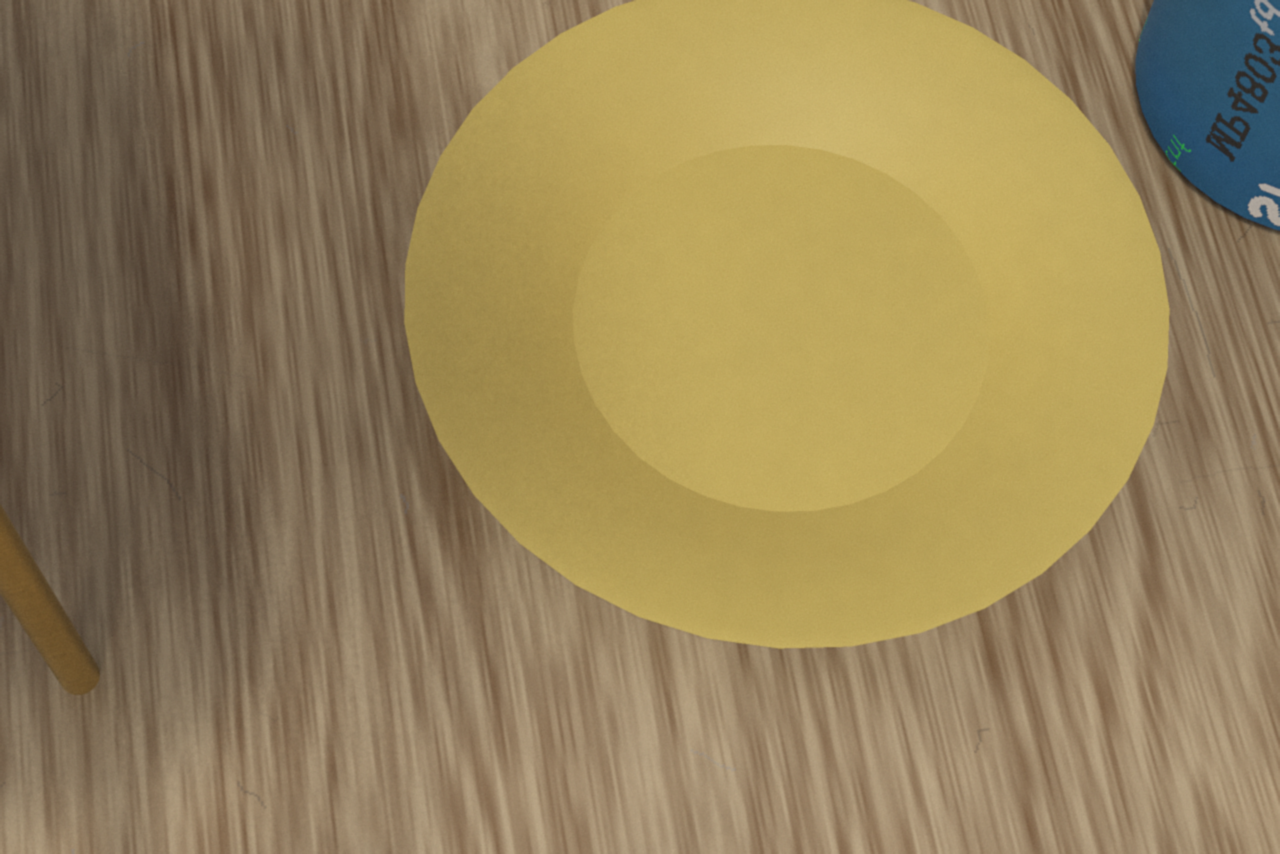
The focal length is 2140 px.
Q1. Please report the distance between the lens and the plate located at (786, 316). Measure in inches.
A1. 18 inches

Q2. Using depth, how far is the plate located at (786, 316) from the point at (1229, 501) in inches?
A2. 4 inches

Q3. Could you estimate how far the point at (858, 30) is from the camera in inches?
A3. 18 inches

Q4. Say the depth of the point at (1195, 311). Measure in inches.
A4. 18 inches

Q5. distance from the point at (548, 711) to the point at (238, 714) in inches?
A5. 2 inches

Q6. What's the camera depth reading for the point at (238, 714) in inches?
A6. 16 inches

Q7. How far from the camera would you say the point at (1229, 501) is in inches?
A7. 17 inches

